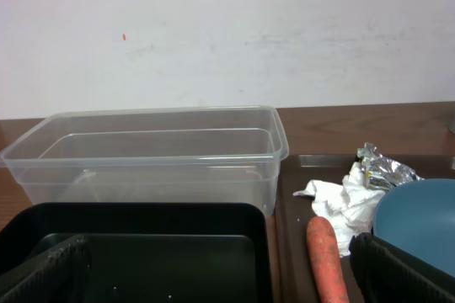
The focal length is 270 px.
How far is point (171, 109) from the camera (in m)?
0.390
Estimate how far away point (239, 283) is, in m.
0.257
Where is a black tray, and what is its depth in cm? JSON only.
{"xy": [179, 252], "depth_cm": 29.1}
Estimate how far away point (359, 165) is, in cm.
36.5
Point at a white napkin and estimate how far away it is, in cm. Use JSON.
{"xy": [344, 203], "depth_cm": 31.8}
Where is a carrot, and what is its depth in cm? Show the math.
Location: (323, 253)
Edge pixels: (311, 263), (339, 257)
Size in the image = √((339 − 311)² + (263 − 257)²) = 29 px
Real size ≈ 2.6 cm
Distance from the camera = focal length × real size / size in the image = 270 × 2.6 / 29 = 24.2 cm
